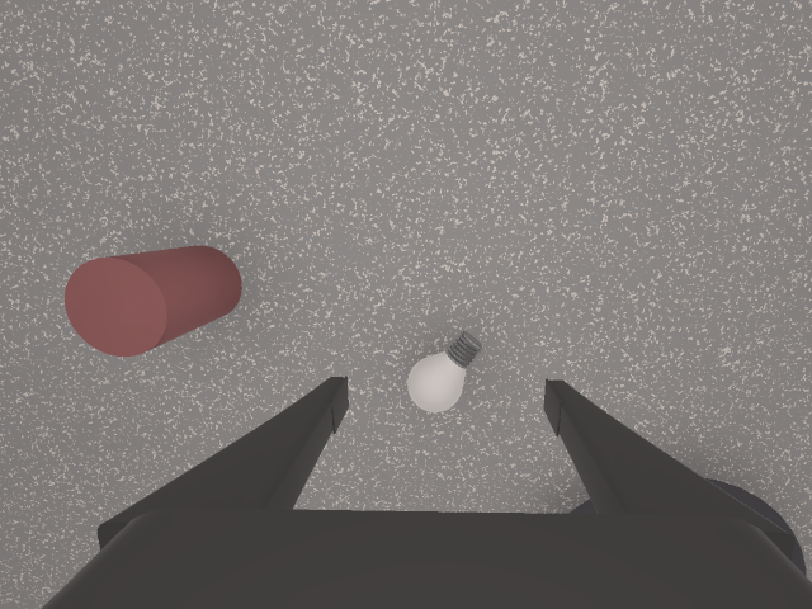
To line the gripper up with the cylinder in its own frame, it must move 4 centimetres up.
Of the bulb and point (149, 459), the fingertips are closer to the bulb.
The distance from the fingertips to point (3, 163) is 22 centimetres.
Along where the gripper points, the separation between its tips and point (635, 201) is 5 centimetres.
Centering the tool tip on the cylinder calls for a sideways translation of 10 centimetres to the left.
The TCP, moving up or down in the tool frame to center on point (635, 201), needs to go 7 centimetres up.
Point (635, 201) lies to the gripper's right.
